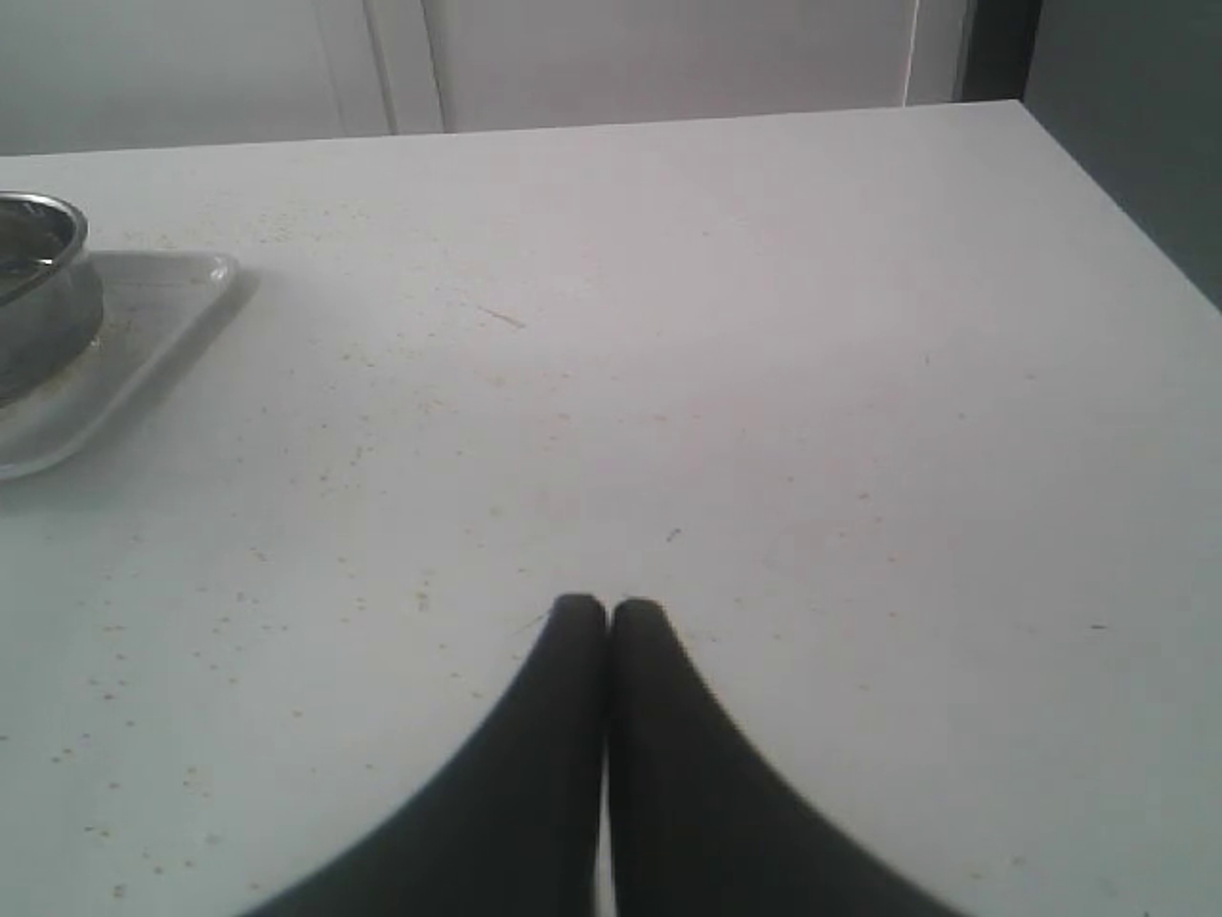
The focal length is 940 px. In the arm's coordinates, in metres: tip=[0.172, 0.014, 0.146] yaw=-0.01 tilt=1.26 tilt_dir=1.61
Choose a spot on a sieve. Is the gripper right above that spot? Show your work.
Sieve: pixel (41, 287)
Going straight down, the gripper lands: below the image
Gap right in the image: about -0.271 m
Gap up in the image: about 0.303 m
Image right, in the arm's axes = (cos(yaw), sin(yaw)) = (cos(-0.01), sin(-0.01)) = (1.000, -0.010)
Image up, in the arm's axes = (-sin(yaw), cos(yaw)) = (0.010, 1.000)
Move = gap right * image right + gap up * image up = -0.271 * (1.000, -0.010) + 0.303 * (0.010, 1.000) = (-0.268, 0.306) m
New position = tip + move = (0.172, 0.014) + (-0.268, 0.306) = (-0.096, 0.320) m
Distance to move = sqrt((-0.268)^2 + 0.306^2) = 0.407 m
Lined up (within 0.02 m)? 0.407 >= 0.02, so no
